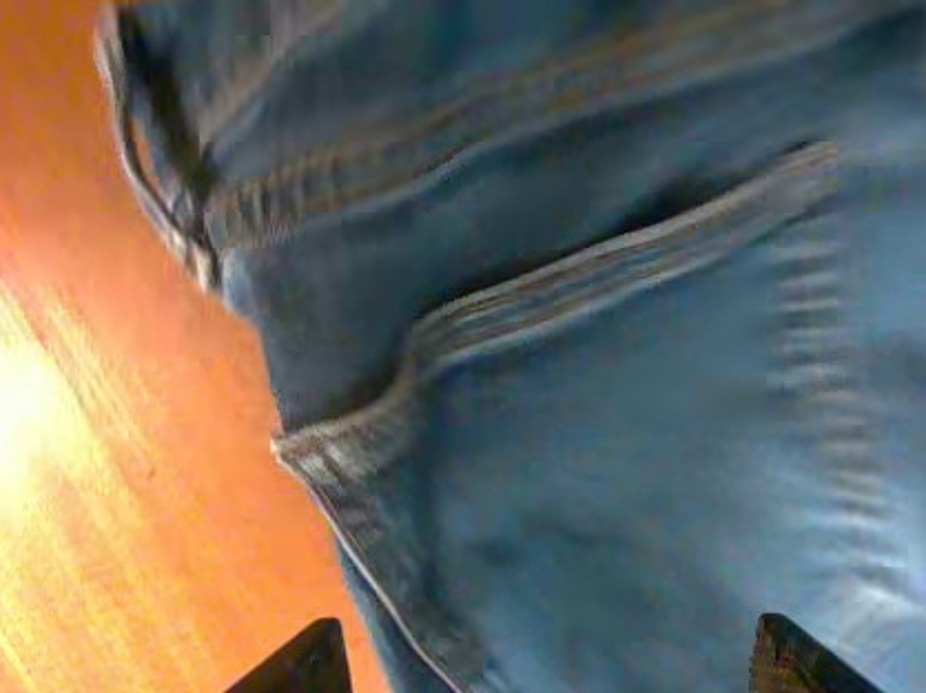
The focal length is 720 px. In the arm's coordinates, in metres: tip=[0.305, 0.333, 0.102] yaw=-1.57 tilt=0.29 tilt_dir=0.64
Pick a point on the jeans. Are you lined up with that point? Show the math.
Jeans: pixel (743, 288)
Where the gripper would land: (621, 437)
Offset right in the picture ≈ 0.030 m
Offset up in the picture ≈ 0.041 m
Picture right, in the arm's axes = (cos(yaw), sin(yaw)) = (cos(-1.57), sin(-1.57)) = (0.001, -1.000)
Picture up, in the arm's axes = (-sin(yaw), cos(yaw)) = (1.000, 0.001)
Move = offset right × picture right + offset up × picture up = 0.030 × (0.001, -1.000) + 0.041 × (1.000, 0.001) = (0.041, -0.030) m
New position = tip + move = (0.305, 0.333) + (0.041, -0.030) = (0.346, 0.303) m
Distance to move = √(0.041² + (-0.030)²) = 0.051 m
Lined up (within 0.02 m)? 0.051 ≥ 0.02, so no
